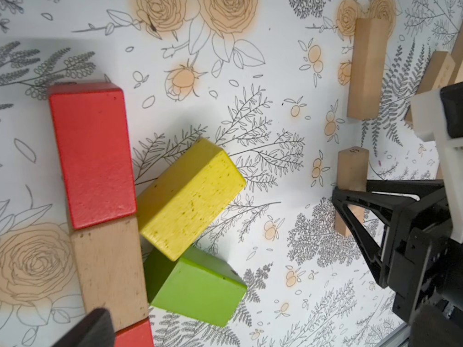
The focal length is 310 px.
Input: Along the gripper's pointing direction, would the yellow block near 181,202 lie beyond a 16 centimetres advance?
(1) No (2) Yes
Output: 1
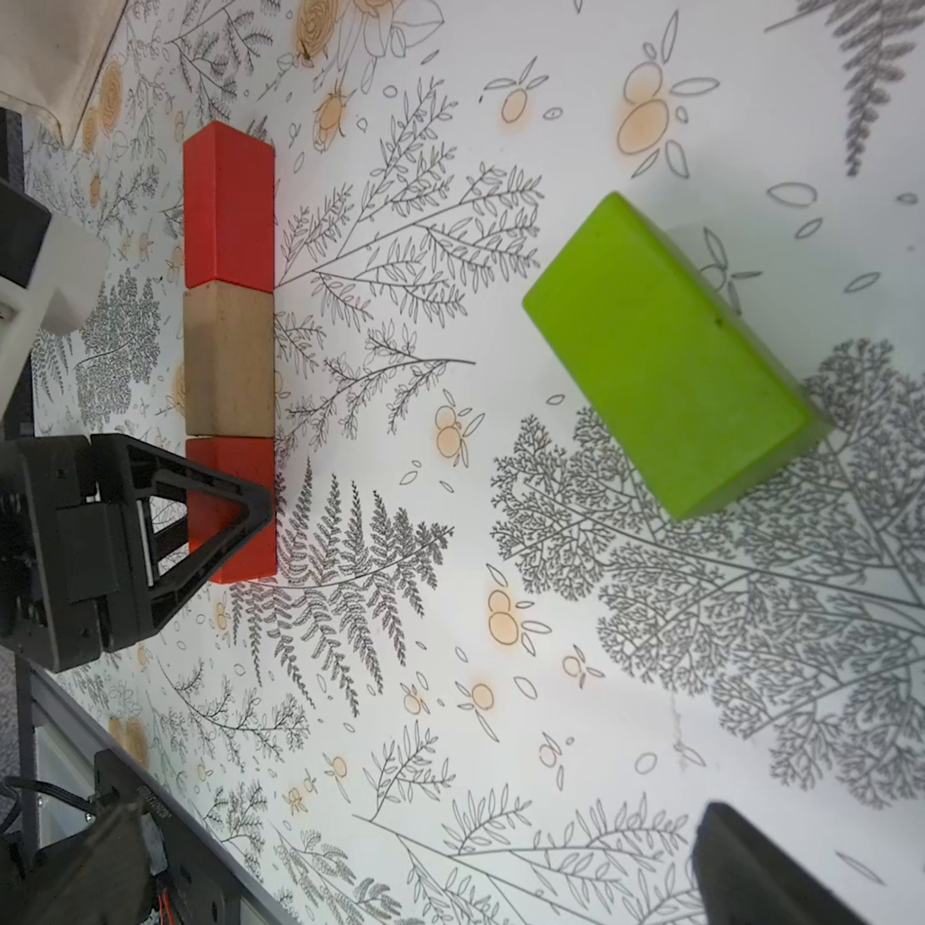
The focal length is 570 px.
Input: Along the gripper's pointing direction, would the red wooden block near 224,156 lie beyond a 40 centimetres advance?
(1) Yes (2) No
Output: 2
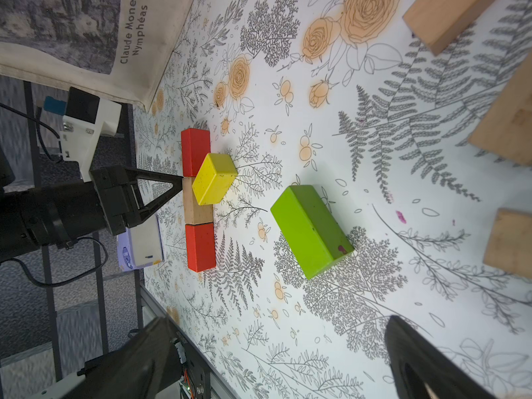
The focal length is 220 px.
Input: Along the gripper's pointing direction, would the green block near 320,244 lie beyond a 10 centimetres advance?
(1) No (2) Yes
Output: 1
